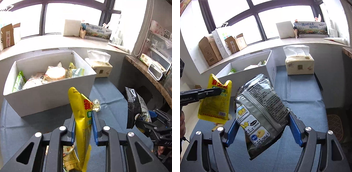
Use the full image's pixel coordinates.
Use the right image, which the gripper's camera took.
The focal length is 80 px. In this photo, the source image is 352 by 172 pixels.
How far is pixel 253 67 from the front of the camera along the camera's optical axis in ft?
1.311

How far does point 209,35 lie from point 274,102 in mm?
1079

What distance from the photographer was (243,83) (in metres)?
0.322

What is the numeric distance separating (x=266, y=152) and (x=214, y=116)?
165mm

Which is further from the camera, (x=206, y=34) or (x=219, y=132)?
(x=206, y=34)

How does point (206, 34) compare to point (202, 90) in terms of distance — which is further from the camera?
point (206, 34)

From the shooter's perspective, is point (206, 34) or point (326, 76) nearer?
point (326, 76)

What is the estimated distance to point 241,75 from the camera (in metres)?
0.299

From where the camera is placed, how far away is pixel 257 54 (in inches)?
17.42

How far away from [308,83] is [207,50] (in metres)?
1.082

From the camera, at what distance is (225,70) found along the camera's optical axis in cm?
44.9

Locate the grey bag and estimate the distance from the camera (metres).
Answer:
(260, 110), 0.092 metres

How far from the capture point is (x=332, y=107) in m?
0.597

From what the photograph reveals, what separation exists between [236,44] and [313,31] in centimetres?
80.2

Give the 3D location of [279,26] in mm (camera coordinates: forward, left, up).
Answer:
(633, -132, 578)

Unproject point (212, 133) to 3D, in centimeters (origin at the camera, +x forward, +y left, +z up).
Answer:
(5.8, 5.2, -4.6)

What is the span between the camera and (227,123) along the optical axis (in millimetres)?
79

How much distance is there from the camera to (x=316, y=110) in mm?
205
